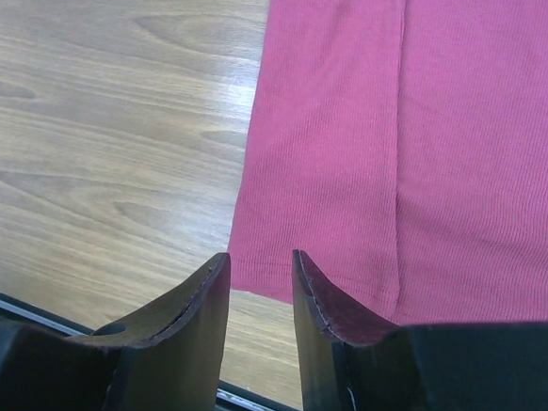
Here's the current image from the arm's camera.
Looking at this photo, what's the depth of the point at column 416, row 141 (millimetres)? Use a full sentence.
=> The distance between the lens and the point at column 416, row 141 is 231mm.
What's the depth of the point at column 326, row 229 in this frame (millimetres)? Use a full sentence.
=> The camera is separated from the point at column 326, row 229 by 251mm.
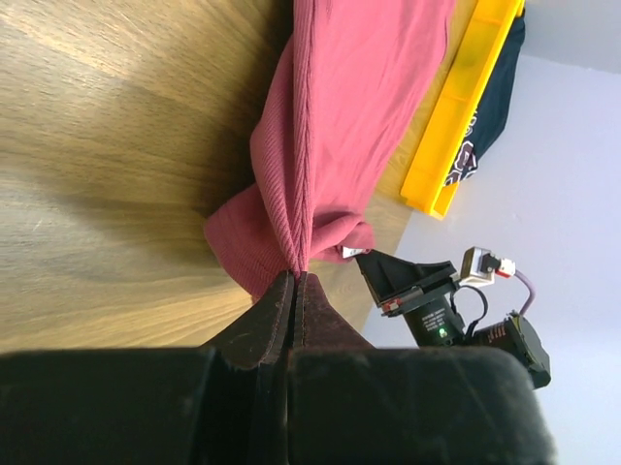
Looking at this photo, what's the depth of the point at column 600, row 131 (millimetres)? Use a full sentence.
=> The distance between the lens and the point at column 600, row 131 is 730mm.
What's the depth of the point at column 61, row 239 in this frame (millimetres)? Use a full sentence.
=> The camera is separated from the point at column 61, row 239 by 153mm.
